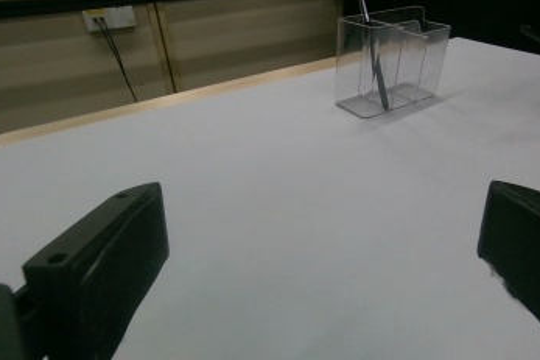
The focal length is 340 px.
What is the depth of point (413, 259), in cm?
22.0
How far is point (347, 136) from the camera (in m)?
0.36
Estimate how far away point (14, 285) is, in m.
0.21
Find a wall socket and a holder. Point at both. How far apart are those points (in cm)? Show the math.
Wall socket: at (117, 14), depth ~ 124.4 cm
Holder: at (391, 49), depth ~ 35.4 cm
Difference across the image ~ 87.2 cm
Depth difference = 124.4 - 35.4 = 89.0 cm
Straight-line distance = sqrt(difference across the image**2 + depth difference**2) = sqrt(87.2**2 + 89.0**2) = 124.6 cm
